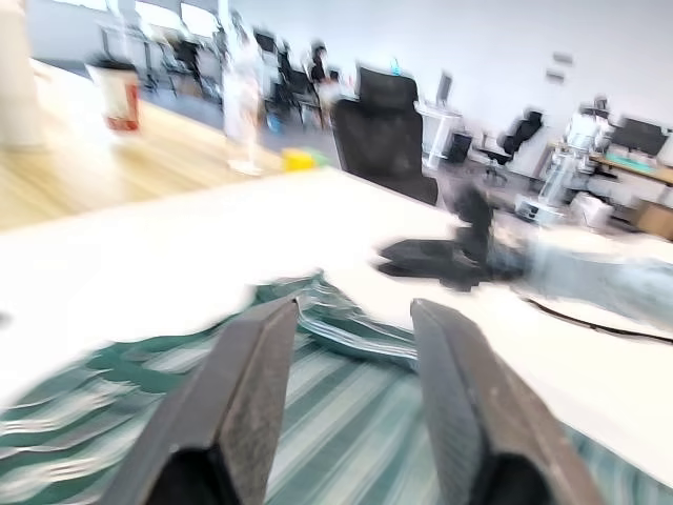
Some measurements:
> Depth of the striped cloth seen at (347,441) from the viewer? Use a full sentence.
Measured from the camera, the striped cloth seen at (347,441) is 215 mm away.
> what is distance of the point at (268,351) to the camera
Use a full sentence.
Along the camera's viewing axis, the point at (268,351) is 72 mm out.
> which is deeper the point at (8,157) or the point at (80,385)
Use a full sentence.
Of the point at (8,157) and the point at (80,385), the more distant from the viewpoint is the point at (8,157).
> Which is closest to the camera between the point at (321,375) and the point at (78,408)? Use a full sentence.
Of the point at (321,375) and the point at (78,408), the camera is closer to the point at (78,408).
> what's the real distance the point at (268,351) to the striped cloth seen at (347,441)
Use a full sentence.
The Euclidean distance from the point at (268,351) to the striped cloth seen at (347,441) measures 173 mm.
